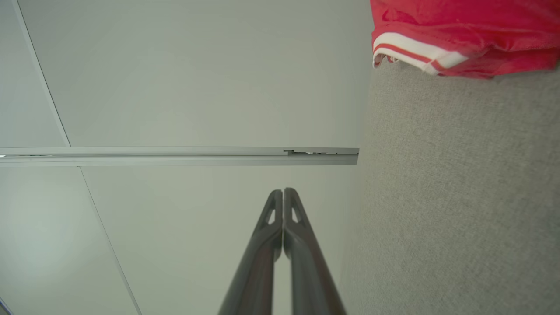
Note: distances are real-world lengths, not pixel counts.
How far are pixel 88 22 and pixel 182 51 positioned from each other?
28.2 cm

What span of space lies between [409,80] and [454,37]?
0.12 metres

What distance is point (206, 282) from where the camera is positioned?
98.2 cm

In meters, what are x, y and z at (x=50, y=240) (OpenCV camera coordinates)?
(-0.981, 0.287, 0.881)

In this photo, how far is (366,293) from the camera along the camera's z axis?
1.073 ft

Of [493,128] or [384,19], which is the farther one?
[384,19]

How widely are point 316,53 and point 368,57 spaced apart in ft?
0.48

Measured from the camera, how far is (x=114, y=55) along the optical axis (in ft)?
2.06

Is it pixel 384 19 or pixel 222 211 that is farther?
pixel 222 211

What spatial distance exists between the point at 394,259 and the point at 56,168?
3.507 ft

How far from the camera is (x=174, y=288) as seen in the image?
1.00 metres

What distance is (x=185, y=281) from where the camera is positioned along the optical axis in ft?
3.21

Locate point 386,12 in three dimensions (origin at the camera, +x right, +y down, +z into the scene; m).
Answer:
(0.096, -0.143, 0.186)

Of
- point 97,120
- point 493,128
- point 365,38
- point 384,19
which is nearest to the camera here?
point 493,128

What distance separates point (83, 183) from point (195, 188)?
41.2 centimetres

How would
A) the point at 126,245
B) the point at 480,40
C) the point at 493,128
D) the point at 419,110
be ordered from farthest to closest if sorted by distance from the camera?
the point at 126,245 → the point at 419,110 → the point at 493,128 → the point at 480,40

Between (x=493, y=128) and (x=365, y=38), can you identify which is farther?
(x=365, y=38)

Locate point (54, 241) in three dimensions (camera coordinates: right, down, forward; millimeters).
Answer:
(-967, 291, 883)

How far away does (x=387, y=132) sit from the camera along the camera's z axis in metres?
0.28

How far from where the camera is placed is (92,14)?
58.4 centimetres

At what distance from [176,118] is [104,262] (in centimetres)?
76.0

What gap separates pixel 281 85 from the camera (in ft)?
2.15

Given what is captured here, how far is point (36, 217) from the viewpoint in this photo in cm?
83.4
